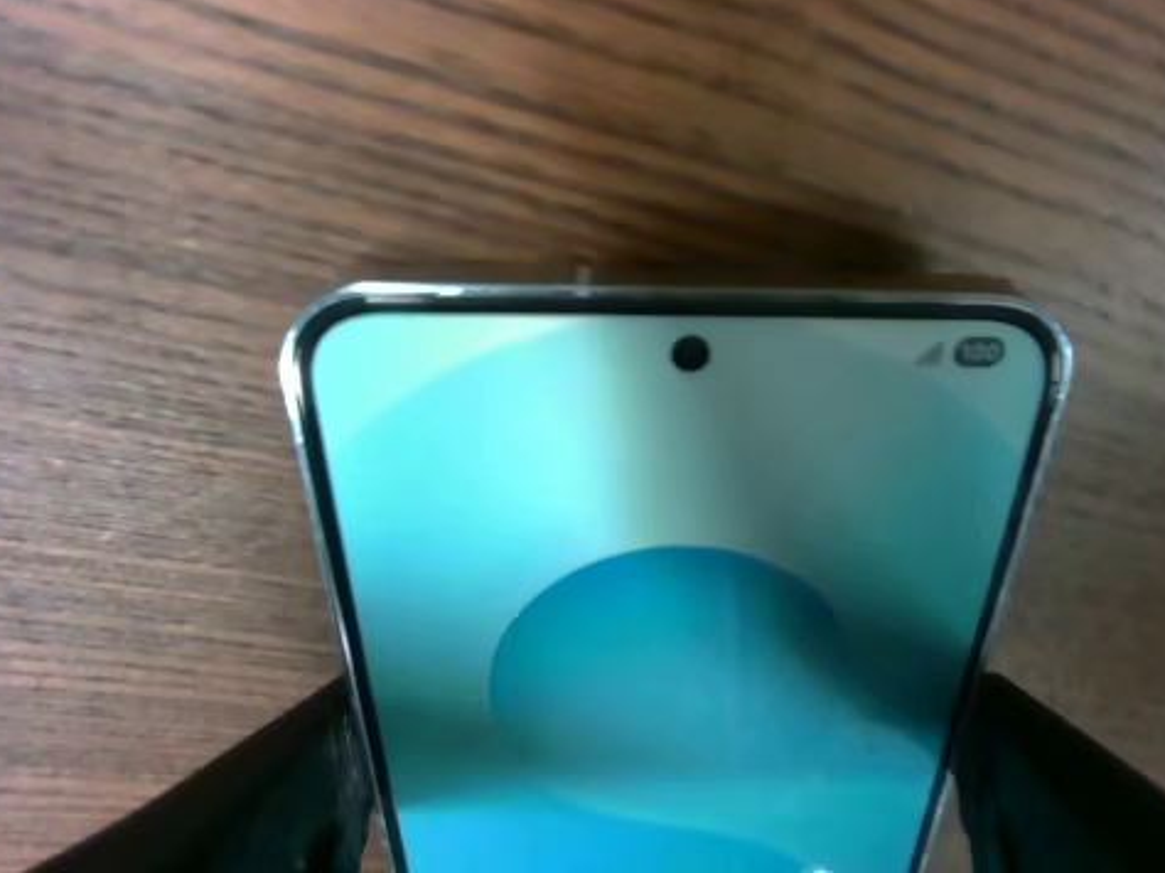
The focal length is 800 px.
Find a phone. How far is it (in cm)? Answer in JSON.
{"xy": [667, 490], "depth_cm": 7.5}
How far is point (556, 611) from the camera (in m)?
0.080
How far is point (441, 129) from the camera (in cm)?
6.9
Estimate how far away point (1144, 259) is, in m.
0.087
